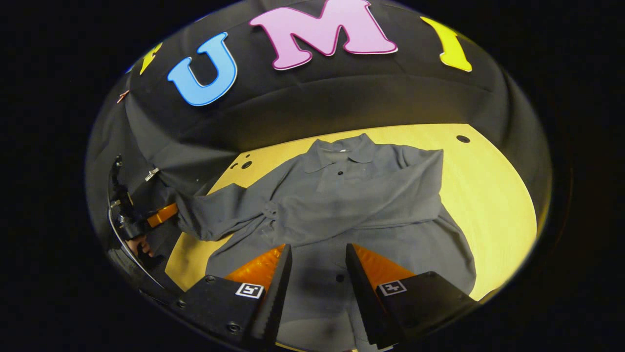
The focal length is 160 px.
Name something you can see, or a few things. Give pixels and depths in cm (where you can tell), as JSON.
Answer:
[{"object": "worktop", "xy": [493, 195]}, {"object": "garment", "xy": [351, 205], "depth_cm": 28.8}]

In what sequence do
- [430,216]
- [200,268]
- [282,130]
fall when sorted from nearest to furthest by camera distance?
[430,216] → [200,268] → [282,130]

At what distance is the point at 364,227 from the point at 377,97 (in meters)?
0.427

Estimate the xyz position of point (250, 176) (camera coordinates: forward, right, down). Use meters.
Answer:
(0.537, -0.229, -0.013)

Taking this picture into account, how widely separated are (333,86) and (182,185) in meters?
0.847

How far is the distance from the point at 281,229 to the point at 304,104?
0.423m

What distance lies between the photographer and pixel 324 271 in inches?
8.32

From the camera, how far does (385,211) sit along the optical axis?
0.247 m

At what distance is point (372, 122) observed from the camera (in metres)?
0.490

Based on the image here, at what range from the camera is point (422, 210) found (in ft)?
0.690

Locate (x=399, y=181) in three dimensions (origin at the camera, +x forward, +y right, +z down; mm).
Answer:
(277, 171, 3)

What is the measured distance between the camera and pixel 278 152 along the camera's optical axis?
1.949 feet

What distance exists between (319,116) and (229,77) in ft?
1.143

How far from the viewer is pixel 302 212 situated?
1.029ft

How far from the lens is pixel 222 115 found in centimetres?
47.8

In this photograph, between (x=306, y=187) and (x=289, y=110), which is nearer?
(x=306, y=187)

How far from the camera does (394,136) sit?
17.34 inches
